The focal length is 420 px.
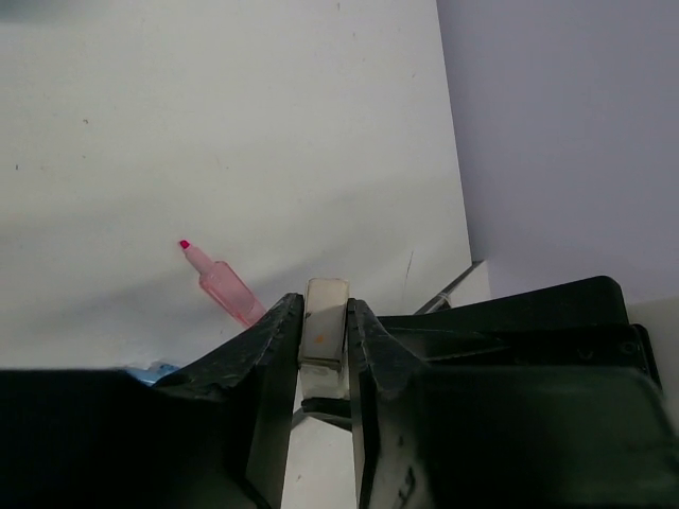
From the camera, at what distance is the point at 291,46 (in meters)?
0.411

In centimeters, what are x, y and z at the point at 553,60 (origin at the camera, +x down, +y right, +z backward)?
(-30.9, 33.4, -64.5)

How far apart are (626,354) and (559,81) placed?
630 millimetres

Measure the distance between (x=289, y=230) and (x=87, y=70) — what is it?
20.2 centimetres

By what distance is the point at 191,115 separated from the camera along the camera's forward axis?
322 millimetres

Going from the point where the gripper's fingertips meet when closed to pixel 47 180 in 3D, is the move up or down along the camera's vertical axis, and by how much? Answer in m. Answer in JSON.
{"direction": "up", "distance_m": 0.063}

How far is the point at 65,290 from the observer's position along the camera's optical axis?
0.822ft

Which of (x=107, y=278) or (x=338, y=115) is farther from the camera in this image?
(x=338, y=115)

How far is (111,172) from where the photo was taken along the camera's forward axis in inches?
10.78

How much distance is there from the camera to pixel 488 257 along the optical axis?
31.45 inches

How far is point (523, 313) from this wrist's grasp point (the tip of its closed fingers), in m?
0.084

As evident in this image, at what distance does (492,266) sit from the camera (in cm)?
79.9

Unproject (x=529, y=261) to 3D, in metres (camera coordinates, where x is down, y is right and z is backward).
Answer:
(0.005, 0.346, -0.755)

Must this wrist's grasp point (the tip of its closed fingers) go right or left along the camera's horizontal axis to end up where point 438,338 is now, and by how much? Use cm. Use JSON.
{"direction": "right", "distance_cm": 4.7}

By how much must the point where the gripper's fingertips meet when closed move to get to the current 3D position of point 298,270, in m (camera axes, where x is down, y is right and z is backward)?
(-0.004, -0.034, -0.262)

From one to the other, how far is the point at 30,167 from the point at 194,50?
15.5 cm

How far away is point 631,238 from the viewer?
65.0cm

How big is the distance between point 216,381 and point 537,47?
75.8cm

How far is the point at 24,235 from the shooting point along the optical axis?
23.6 cm

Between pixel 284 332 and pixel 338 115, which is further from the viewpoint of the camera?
pixel 338 115

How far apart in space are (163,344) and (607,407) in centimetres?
30.9

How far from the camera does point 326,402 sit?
0.160 m

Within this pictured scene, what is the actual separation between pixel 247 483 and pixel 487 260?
31.10 inches

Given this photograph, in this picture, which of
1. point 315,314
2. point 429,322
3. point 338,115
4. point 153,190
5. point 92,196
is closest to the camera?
point 315,314

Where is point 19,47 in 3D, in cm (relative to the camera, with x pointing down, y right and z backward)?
(-12.1, -18.3, -23.6)

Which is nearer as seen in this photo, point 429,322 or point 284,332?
point 284,332

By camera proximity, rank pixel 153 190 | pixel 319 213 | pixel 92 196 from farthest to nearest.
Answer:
pixel 319 213, pixel 153 190, pixel 92 196
